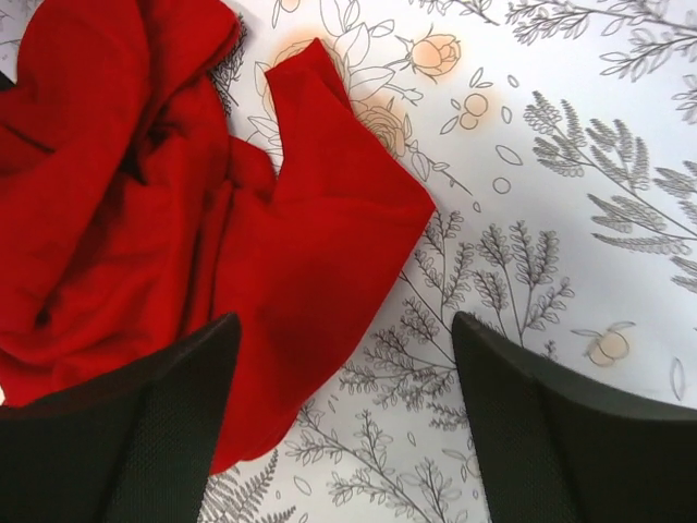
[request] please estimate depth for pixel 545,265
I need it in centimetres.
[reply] around 15.6 centimetres
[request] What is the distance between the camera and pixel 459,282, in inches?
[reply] around 6.6 inches
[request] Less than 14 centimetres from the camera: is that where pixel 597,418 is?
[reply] yes
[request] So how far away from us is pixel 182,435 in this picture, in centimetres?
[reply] around 9.8 centimetres
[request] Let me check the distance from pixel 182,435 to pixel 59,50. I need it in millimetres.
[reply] around 185 millimetres
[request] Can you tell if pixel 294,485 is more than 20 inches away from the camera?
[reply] no
